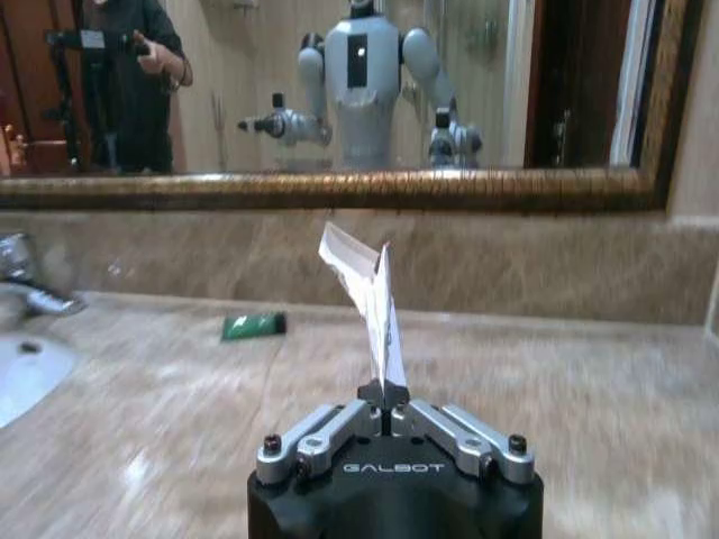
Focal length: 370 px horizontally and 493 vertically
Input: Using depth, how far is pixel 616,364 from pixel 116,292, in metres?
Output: ~0.863 metres.
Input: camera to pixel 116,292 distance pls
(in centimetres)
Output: ~72.4 centimetres.
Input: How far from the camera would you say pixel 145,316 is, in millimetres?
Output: ~647 millimetres.
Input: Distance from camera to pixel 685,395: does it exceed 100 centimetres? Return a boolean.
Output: False
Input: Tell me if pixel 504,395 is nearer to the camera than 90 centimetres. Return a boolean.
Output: True
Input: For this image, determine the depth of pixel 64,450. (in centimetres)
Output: ~38.7 centimetres.
